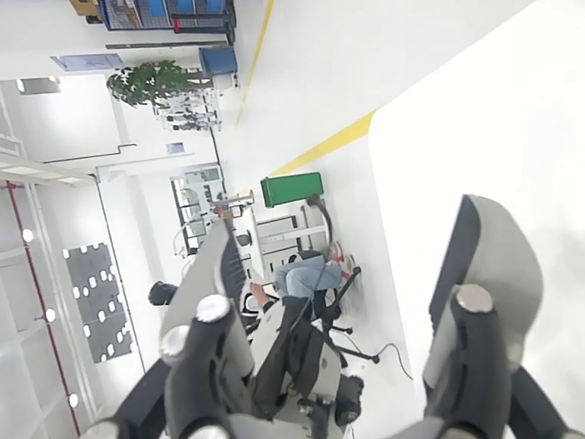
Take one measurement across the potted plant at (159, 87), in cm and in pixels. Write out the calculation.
Actual span ≈ 58.6 cm
Edge pixels: (159, 61), (159, 104)
Span in the image = 104 - 61 = 43 px
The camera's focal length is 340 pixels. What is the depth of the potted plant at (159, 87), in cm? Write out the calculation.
Distance from the camera = focal length × actual span / span in the image = 340 × 58.6 / 43 = 463.3 cm
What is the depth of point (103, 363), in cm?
615.2
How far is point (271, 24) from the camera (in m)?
3.132
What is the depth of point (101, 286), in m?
5.983
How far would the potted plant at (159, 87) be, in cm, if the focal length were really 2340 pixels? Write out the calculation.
Distance from the camera = focal length × actual span / span in the image = 2340 × 58.6 / 43 = 3188.9 cm
